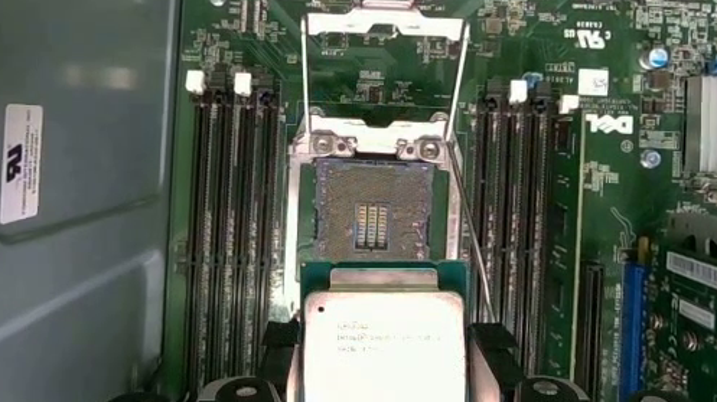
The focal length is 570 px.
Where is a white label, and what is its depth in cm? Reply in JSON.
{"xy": [20, 182], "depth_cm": 14.8}
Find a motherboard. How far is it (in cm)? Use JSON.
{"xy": [411, 85], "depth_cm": 25.4}
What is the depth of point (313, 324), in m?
0.146
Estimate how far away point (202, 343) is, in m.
0.252
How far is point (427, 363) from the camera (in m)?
0.145
